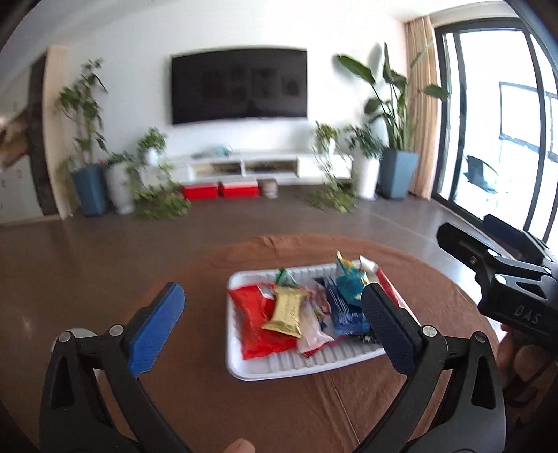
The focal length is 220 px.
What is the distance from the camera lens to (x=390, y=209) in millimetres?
1835

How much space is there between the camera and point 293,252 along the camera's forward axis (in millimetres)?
432

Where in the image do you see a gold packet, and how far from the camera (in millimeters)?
[287,310], 243 millimeters

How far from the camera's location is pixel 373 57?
5.442 feet

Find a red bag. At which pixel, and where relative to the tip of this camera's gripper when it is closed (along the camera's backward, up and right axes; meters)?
(255, 314), offset (-0.115, -0.075, -0.021)

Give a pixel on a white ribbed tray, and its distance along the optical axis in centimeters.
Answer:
[279, 372], 18.8 centimeters

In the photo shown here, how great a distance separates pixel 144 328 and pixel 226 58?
2184 mm

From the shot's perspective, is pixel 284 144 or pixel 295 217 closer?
pixel 295 217

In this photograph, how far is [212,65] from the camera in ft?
5.066

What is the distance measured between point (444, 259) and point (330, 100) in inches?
69.48

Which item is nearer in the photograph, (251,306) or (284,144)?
(251,306)

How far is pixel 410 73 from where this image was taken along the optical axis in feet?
5.556

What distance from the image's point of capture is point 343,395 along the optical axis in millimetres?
173

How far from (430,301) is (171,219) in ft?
5.940

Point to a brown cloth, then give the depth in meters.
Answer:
(209,278), 0.364 meters

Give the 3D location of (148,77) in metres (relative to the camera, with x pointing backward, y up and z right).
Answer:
(-1.499, 1.453, -1.226)

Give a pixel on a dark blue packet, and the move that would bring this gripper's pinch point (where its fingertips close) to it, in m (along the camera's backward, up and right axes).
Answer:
(340, 310), offset (-0.114, -0.074, 0.085)

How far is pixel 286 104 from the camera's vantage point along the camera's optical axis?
5.964 ft

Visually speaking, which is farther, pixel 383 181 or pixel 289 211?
pixel 383 181

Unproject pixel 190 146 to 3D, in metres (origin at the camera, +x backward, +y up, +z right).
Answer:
(-1.918, 0.756, -0.809)

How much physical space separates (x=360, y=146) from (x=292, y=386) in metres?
2.078

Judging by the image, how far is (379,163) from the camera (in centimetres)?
188.9
